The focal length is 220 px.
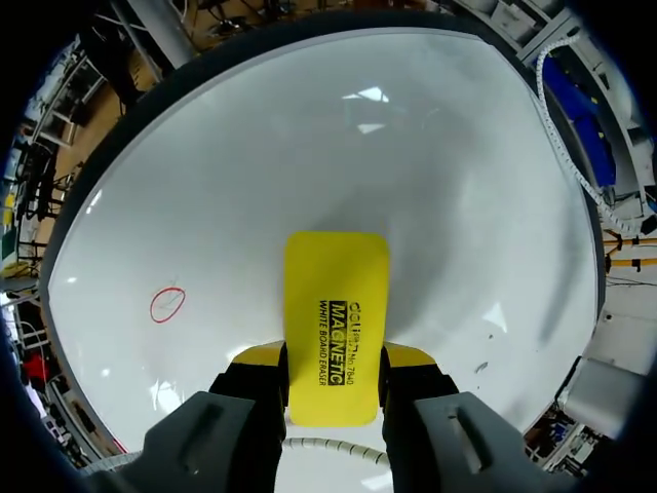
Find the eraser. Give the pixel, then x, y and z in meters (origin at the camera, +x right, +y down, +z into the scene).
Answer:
(338,298), at (0.002, 0.019, 0.088)

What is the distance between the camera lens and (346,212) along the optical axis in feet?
0.421

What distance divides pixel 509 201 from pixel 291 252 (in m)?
0.179

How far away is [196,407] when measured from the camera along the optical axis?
42 mm

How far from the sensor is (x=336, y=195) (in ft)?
0.420

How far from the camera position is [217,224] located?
0.124 meters

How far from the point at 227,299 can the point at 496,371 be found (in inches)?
9.00

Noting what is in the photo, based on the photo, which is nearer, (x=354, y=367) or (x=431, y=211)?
(x=354, y=367)

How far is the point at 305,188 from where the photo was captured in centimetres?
12.7

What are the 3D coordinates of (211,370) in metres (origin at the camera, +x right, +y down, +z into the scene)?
(-0.088, 0.085, 0.120)

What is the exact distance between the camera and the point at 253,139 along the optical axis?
4.96 inches

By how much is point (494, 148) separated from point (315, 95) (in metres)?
0.158

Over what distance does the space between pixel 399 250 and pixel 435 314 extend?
0.051 meters

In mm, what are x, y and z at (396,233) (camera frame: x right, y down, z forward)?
(39, -11, 130)

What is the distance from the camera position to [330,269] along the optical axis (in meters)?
0.089

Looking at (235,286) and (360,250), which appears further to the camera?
(235,286)

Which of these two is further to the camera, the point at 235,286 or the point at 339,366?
the point at 235,286

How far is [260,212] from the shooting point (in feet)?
0.411
